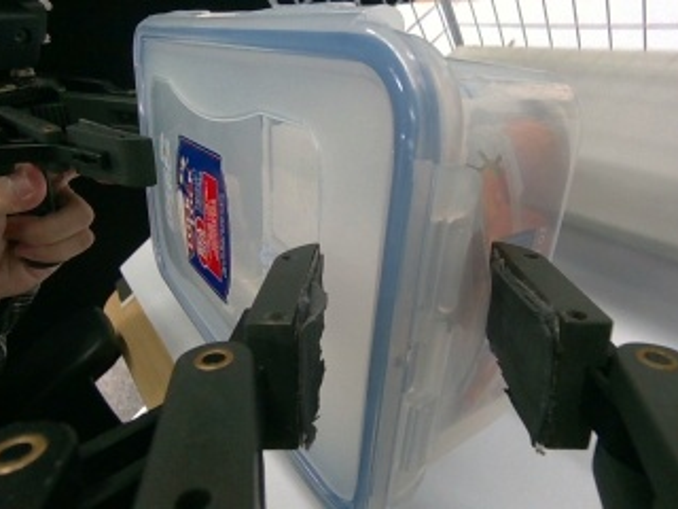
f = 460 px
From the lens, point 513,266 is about nine centimetres away.
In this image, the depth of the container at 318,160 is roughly ten centimetres.
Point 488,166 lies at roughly nine centimetres from the camera.
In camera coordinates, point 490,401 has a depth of fourteen centimetres.
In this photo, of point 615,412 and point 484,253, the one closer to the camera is point 615,412.
